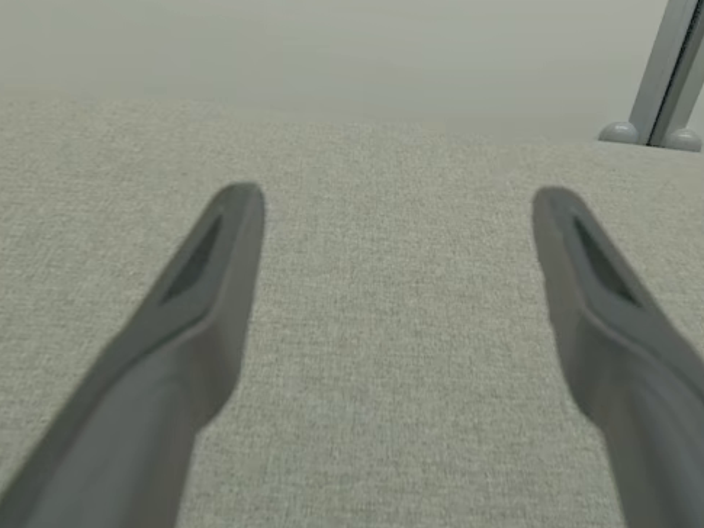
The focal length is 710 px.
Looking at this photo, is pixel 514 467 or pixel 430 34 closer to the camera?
pixel 514 467

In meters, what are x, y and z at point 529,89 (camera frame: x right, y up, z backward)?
(0.185, 0.182, -0.711)

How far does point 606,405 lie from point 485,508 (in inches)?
6.32

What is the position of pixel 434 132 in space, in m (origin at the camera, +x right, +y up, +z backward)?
(0.052, 0.082, -0.433)

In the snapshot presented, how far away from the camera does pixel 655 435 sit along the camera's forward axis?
68mm

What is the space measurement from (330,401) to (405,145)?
0.202m

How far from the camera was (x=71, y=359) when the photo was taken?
0.870 feet

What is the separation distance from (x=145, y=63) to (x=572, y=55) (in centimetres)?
44.2

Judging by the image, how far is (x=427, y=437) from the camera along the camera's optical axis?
245 mm

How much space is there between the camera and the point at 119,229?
1.065 feet

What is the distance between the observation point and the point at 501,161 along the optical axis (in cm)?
40.6

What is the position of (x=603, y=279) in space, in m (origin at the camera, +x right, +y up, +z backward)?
(0.031, -0.002, -0.085)

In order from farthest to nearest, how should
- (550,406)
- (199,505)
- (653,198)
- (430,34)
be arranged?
(430,34) > (653,198) > (550,406) > (199,505)

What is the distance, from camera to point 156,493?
0.243 ft

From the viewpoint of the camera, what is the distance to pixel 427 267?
0.316 metres

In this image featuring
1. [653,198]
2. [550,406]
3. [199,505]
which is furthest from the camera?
[653,198]

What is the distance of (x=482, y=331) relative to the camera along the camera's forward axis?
11.18 inches

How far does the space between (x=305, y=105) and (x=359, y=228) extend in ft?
1.459

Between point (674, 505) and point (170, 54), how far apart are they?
29.21 inches

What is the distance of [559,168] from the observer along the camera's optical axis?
1.321ft

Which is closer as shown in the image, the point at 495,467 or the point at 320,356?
the point at 495,467

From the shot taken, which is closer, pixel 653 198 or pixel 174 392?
pixel 174 392

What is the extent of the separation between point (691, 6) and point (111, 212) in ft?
1.916
